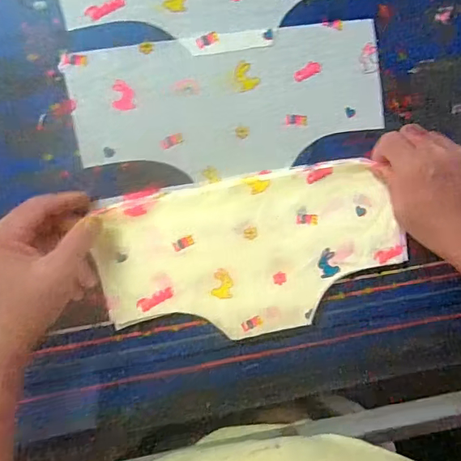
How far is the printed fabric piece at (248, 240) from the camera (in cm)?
47.5
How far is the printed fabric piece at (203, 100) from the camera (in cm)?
47.0
